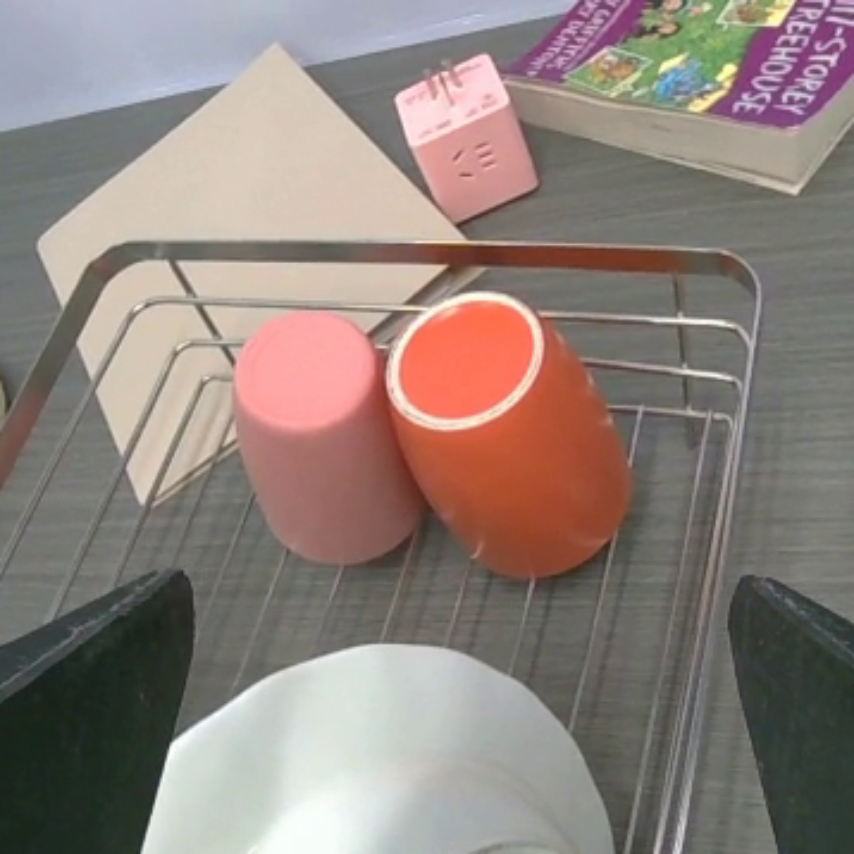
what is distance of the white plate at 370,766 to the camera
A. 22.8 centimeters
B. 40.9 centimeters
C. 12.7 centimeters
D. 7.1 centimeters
A.
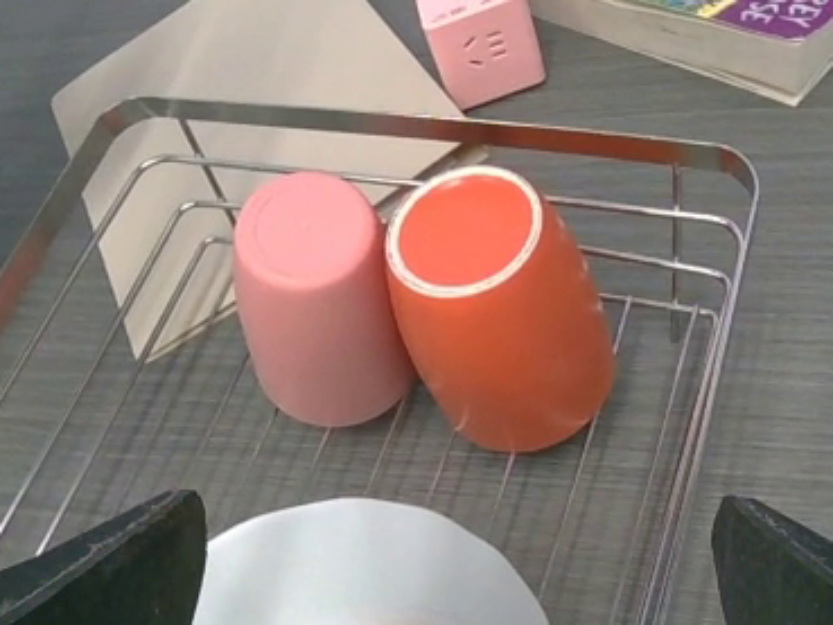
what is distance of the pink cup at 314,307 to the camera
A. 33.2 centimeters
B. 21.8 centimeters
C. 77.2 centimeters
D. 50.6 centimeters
A.
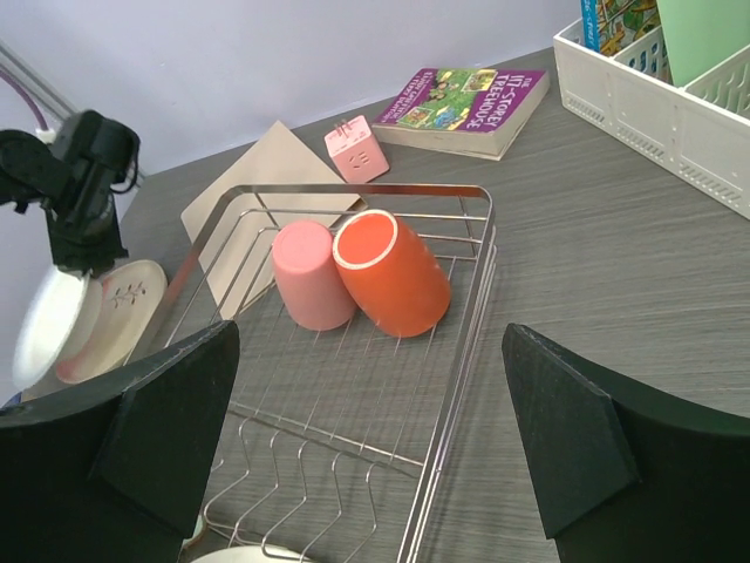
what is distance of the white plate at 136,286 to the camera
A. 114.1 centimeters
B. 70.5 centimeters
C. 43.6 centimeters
B.
